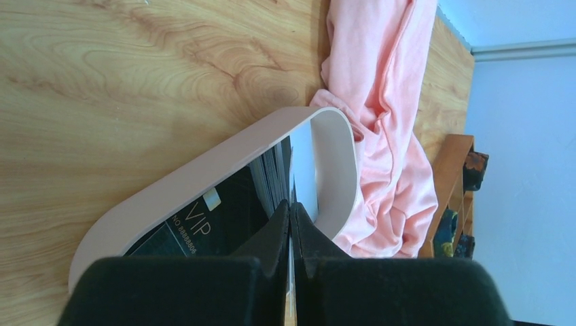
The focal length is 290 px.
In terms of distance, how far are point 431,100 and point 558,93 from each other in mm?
378

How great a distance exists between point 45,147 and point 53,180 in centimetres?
1.4

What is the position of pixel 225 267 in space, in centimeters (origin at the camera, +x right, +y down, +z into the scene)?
(-0.8, 1.1, 3.3)

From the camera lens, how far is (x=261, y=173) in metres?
0.182

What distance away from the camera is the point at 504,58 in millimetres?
676

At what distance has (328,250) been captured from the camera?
0.083 meters

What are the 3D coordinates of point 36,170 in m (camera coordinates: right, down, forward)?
(-0.105, 0.002, 0.118)

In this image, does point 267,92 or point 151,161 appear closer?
point 151,161

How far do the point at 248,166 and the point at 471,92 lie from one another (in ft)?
2.477

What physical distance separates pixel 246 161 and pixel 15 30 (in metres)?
0.101

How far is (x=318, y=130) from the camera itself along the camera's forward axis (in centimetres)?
22.8

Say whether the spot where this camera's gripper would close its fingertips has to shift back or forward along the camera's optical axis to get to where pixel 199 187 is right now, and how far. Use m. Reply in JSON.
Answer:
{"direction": "back", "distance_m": 0.018}

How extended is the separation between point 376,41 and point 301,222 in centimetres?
18.6

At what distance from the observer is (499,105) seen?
0.696 meters

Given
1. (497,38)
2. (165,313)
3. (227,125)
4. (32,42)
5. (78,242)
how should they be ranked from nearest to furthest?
(165,313) → (32,42) → (78,242) → (227,125) → (497,38)

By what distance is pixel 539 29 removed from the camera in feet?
1.827

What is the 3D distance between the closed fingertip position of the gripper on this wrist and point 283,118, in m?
0.060

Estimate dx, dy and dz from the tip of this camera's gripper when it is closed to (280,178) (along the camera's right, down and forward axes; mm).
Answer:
(-8, -10, 43)

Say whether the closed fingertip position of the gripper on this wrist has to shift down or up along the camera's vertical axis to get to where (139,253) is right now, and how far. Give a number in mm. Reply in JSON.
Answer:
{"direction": "down", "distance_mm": 21}

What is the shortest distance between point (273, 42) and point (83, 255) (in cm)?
16.6

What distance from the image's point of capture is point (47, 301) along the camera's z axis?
0.420 feet

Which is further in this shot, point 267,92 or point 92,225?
point 267,92

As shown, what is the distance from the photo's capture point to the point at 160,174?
0.158m

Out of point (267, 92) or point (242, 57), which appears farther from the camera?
point (267, 92)

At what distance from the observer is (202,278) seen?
0.032 m

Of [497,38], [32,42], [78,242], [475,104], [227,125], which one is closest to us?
[32,42]

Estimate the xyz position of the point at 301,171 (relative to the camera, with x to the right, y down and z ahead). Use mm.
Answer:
(7, 4, 225)
